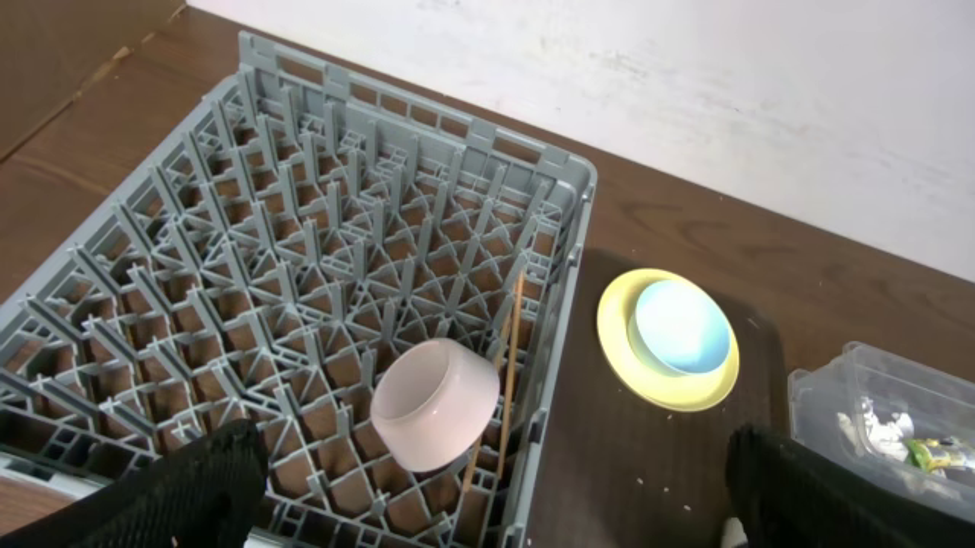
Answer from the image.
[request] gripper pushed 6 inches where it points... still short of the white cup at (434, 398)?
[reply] yes
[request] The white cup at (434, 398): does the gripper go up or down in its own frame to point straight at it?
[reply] down
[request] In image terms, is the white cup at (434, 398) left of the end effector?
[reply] yes
